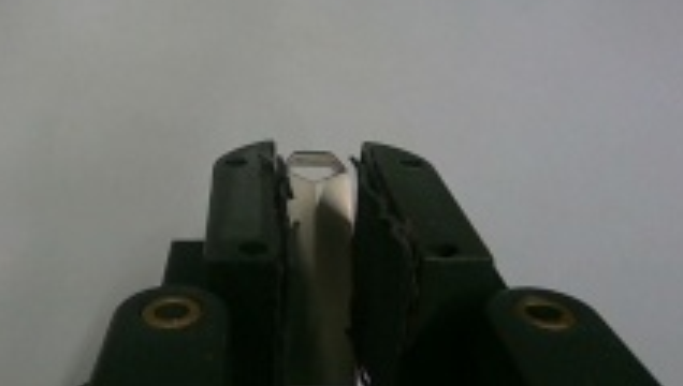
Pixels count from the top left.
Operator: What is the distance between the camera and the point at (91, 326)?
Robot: 5.6 inches
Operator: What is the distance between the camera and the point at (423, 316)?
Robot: 3.0 inches
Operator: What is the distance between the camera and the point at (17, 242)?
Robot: 5.8 inches
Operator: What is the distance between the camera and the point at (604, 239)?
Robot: 6.8 inches
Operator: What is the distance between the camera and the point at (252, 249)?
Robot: 3.1 inches
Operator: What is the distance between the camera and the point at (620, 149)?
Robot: 7.3 inches
